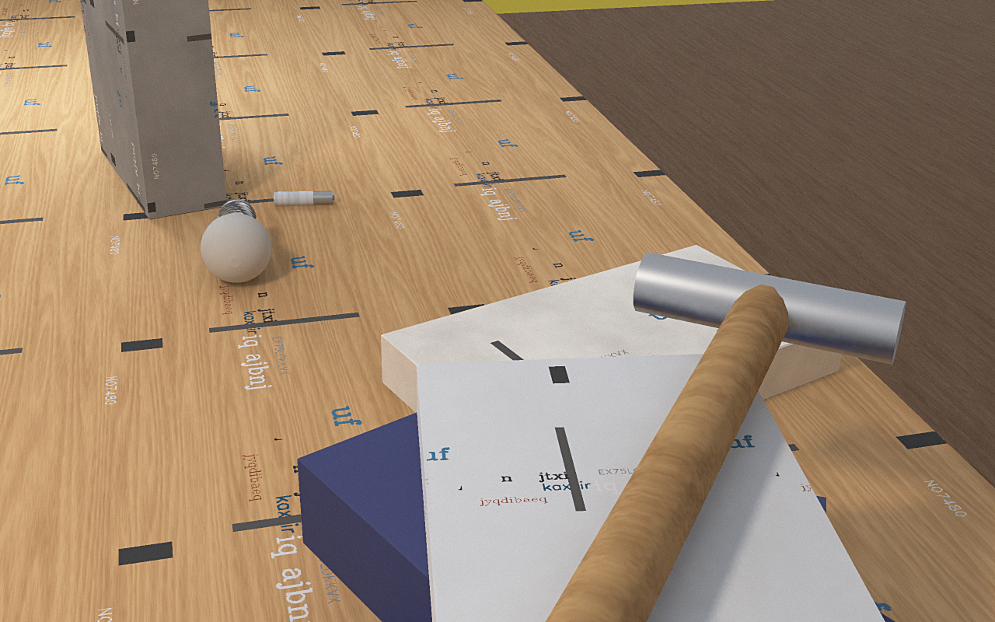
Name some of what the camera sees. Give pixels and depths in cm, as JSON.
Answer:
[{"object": "battery", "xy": [303, 198], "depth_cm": 92.2}]

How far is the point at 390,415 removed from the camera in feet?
2.194

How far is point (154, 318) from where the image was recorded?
764 mm

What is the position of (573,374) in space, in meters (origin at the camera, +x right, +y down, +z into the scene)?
(0.031, 0.026, 0.494)

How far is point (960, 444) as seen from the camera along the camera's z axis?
2329 millimetres

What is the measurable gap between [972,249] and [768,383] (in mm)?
2674

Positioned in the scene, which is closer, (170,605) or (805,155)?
(170,605)

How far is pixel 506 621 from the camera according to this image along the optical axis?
1.197 ft

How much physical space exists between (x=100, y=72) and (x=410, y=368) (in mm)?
446

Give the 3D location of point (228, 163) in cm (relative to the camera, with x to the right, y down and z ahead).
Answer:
(-22.1, -12.1, 100.4)

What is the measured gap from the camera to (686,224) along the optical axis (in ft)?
2.982

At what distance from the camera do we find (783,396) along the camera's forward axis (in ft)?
2.276

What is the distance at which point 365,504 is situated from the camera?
456mm

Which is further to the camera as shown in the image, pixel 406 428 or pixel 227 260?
pixel 227 260

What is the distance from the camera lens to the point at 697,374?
0.450 metres

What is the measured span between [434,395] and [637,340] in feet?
0.750

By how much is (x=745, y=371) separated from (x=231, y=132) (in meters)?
0.721

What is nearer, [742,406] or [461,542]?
[461,542]
